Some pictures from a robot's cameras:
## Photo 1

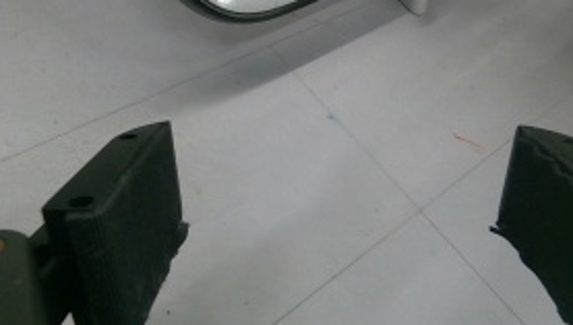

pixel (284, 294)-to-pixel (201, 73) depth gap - 4.4 cm
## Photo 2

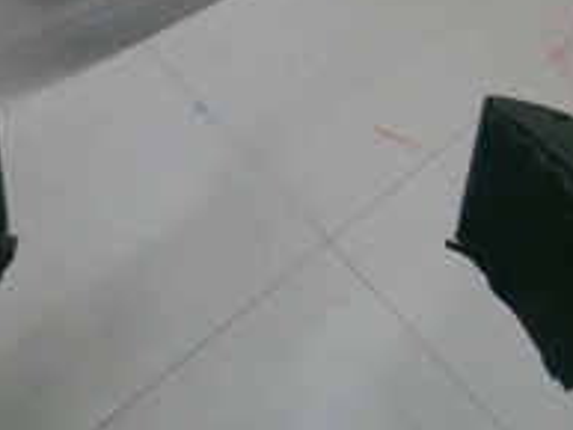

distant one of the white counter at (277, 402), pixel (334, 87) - pixel (334, 87)
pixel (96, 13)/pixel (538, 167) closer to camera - pixel (538, 167)
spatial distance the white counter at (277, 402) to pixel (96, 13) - 11.8 cm
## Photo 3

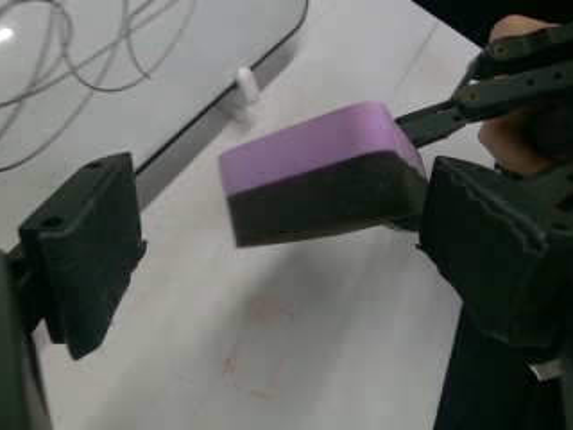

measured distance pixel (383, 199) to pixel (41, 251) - 8.3 cm
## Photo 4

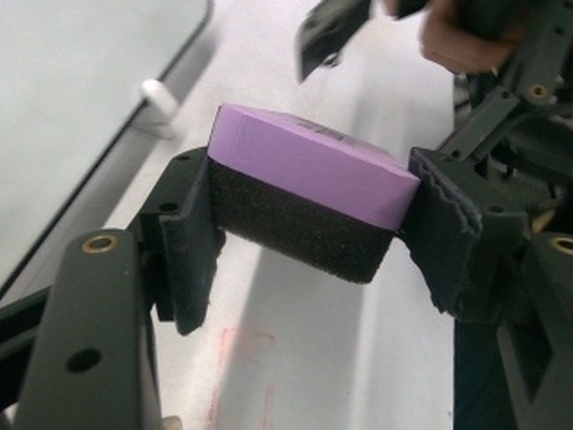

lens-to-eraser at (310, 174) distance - 9.7 cm
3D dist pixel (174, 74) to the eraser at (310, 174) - 20.0 cm
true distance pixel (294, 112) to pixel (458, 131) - 15.0 cm
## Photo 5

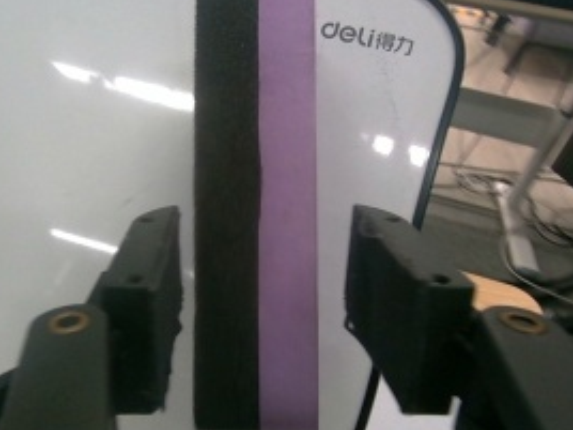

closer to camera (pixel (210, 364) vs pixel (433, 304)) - pixel (433, 304)
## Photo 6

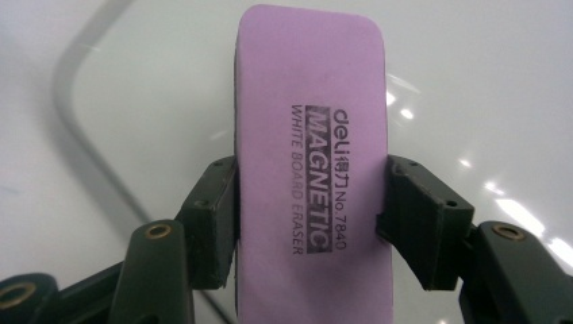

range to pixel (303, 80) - 9.4 cm
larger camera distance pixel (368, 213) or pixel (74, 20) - pixel (74, 20)
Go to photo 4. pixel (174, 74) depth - 26.0 cm
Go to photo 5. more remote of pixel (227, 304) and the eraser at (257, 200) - the eraser at (257, 200)
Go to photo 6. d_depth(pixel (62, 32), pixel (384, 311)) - 13.7 cm
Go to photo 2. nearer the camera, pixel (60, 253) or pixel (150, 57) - pixel (60, 253)
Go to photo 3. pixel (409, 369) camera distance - 21.7 cm
